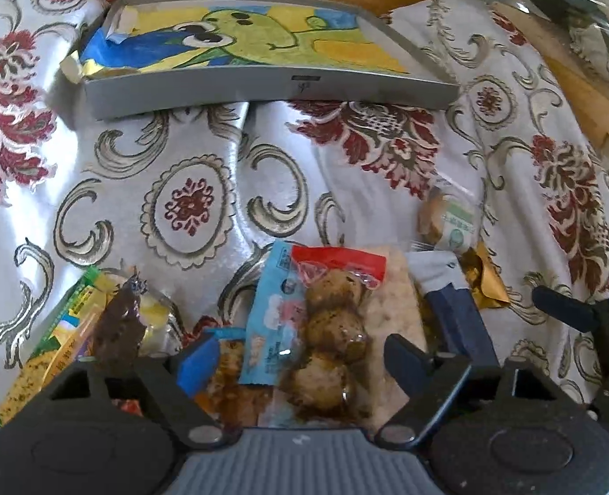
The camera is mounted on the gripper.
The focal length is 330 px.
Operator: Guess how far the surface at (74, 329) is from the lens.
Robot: I'd estimate 13.3 cm.
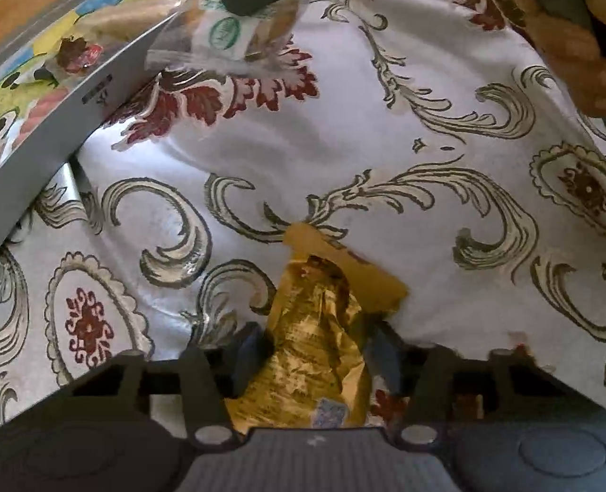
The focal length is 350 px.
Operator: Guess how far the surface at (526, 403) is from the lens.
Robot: I'd estimate 5.8 cm.
